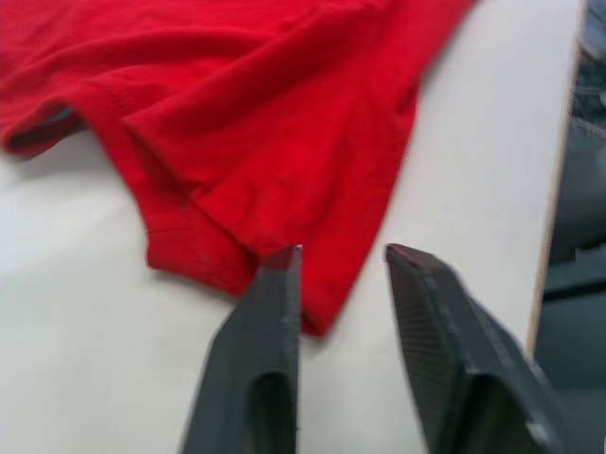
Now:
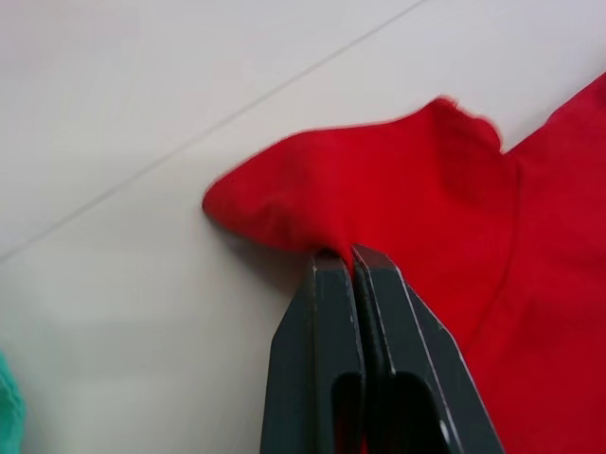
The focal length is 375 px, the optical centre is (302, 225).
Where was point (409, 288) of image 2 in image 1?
on the gripper
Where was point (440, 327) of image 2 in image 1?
on the gripper
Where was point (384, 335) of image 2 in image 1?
on the gripper
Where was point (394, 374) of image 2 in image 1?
on the gripper
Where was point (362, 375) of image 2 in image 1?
on the gripper
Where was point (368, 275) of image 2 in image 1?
on the gripper
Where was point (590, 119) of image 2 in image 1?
out of view
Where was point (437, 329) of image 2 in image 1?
on the gripper
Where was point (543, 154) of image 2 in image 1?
out of view
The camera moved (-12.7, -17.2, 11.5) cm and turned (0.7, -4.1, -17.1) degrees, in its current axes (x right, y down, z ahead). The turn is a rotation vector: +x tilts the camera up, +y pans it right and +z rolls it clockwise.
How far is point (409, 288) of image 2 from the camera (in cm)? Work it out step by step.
In image 1: it moves with the camera, so can't triangulate
Depth by eye ≈ 6.9 cm
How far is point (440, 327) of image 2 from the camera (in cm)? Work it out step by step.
In image 1: it moves with the camera, so can't triangulate
Depth by eye ≈ 6.3 cm
